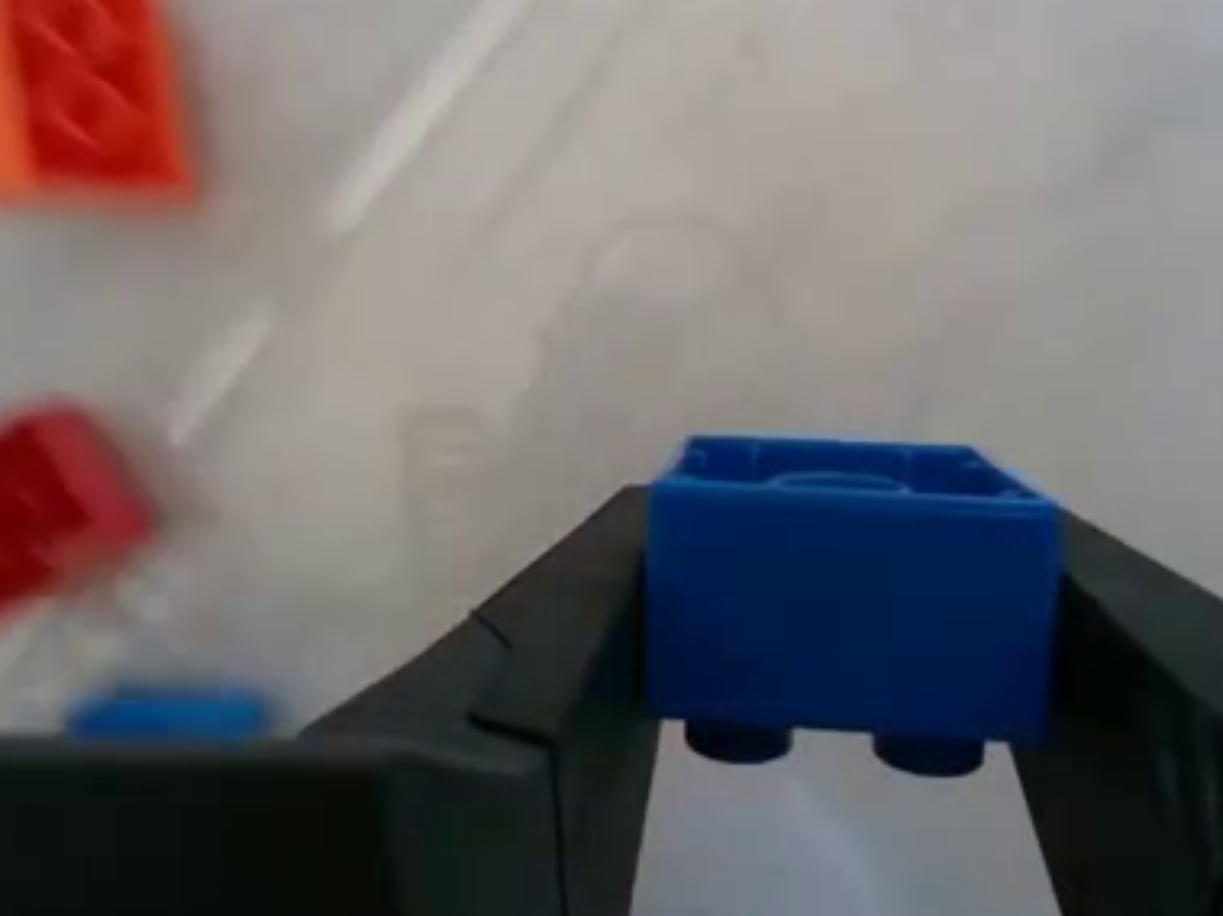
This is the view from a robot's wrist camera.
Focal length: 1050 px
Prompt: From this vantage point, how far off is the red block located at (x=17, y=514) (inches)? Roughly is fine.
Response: 7 inches from the camera.

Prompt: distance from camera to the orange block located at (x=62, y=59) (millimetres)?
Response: Close to 179 millimetres.

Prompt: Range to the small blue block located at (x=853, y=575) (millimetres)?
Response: Depth: 78 millimetres.

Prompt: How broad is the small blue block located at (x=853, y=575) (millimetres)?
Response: It measures about 32 millimetres.

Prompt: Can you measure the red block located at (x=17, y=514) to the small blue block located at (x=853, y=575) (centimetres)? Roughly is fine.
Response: Around 17 centimetres.

